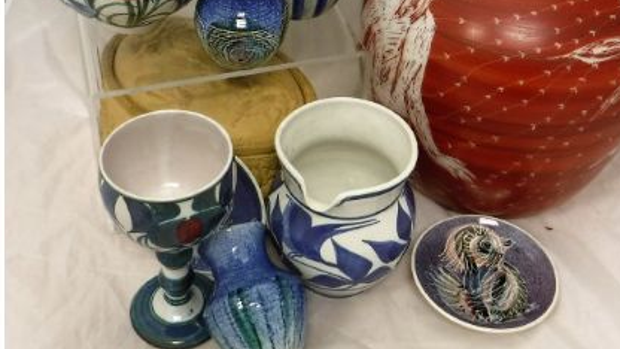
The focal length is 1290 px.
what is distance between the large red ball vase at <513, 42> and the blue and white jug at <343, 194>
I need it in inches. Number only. 6.1
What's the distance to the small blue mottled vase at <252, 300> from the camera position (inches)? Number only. 31.8
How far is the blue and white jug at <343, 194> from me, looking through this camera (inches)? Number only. 31.7
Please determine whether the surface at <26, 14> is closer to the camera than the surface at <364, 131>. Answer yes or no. No.
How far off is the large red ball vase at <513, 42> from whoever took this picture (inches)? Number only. 33.6
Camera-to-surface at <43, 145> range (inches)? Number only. 39.8
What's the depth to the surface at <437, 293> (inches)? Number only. 35.5
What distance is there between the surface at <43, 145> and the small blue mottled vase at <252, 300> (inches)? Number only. 11.3
